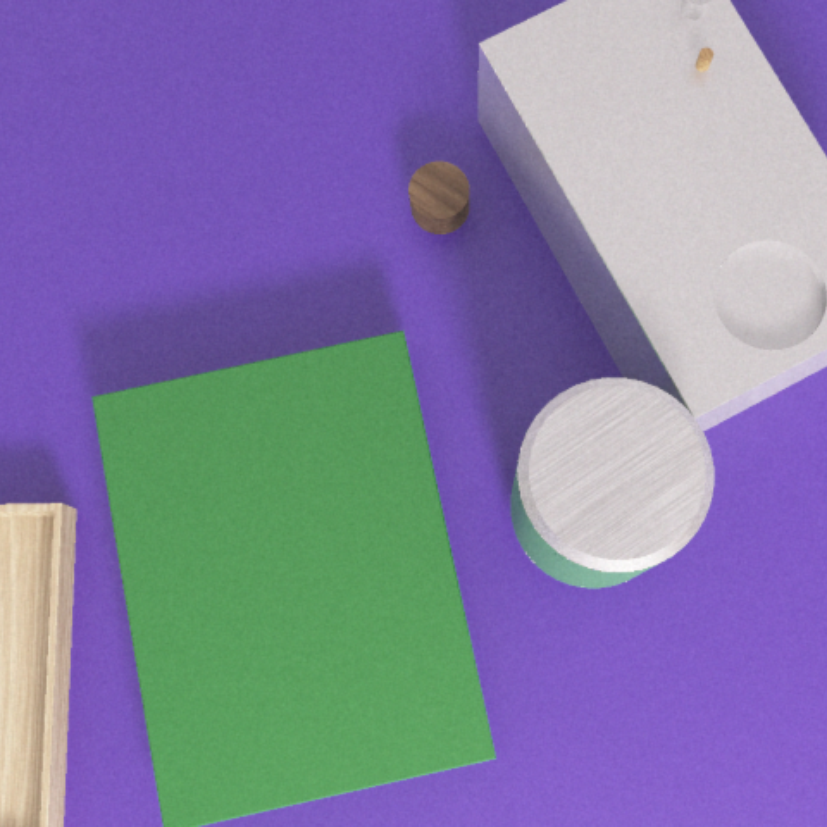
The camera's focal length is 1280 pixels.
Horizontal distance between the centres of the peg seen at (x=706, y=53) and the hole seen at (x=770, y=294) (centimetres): 10.4
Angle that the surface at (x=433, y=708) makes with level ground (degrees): 0
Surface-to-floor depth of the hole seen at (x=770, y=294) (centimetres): 0.7
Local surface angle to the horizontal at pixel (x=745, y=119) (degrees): 0
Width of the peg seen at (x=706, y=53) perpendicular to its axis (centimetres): 0.6
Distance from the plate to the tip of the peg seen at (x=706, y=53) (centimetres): 1.0
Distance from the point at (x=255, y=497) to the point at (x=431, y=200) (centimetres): 15.8
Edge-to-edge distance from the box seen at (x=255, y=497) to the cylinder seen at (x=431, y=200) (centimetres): 5.6
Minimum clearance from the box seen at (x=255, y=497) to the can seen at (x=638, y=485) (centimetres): 2.9
